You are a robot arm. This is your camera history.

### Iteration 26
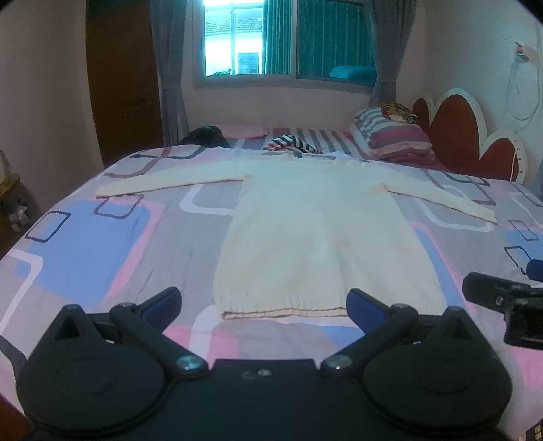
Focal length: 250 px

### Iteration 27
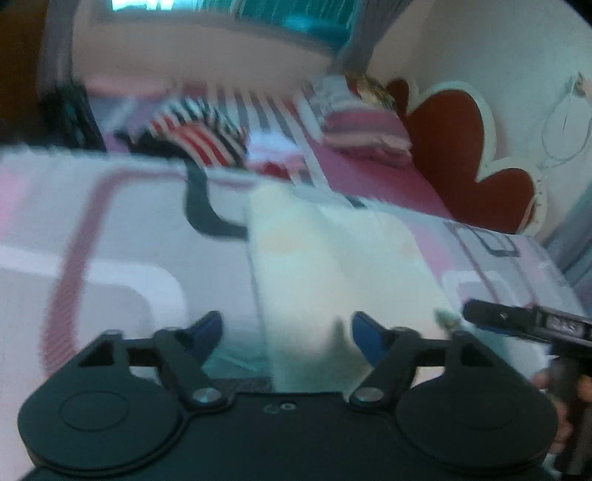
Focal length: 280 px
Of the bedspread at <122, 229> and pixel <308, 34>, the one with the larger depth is pixel <308, 34>.
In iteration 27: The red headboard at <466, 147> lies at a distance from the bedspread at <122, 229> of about 143.6 cm.
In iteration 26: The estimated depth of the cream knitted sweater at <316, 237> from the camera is 43.5 cm.
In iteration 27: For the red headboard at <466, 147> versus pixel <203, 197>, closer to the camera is pixel <203, 197>.
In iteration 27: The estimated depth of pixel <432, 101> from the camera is 125.0 cm.
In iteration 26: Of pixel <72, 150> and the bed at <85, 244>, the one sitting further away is pixel <72, 150>.
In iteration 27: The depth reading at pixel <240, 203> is 28.3 cm.
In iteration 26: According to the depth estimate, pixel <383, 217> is 49.7 cm from the camera.
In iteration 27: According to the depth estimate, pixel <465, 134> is 108.1 cm from the camera.
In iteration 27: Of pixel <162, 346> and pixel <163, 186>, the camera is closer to pixel <162, 346>.
